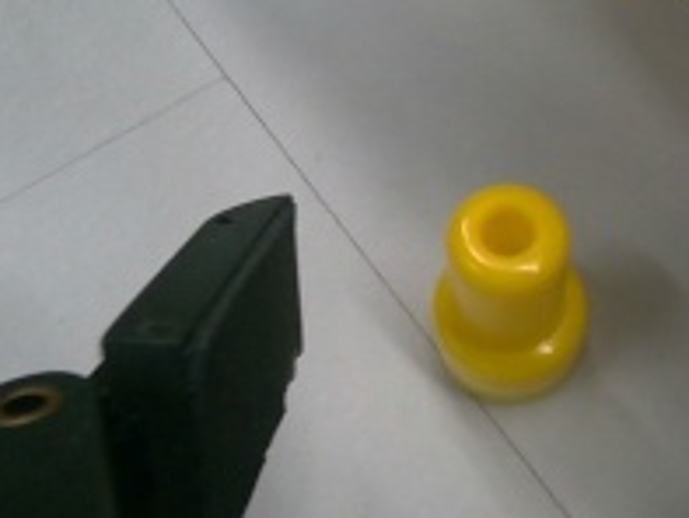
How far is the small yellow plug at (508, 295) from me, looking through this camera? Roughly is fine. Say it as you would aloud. ten centimetres
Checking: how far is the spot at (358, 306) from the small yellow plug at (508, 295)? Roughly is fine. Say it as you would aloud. five centimetres
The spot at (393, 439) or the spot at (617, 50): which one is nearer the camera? the spot at (393, 439)
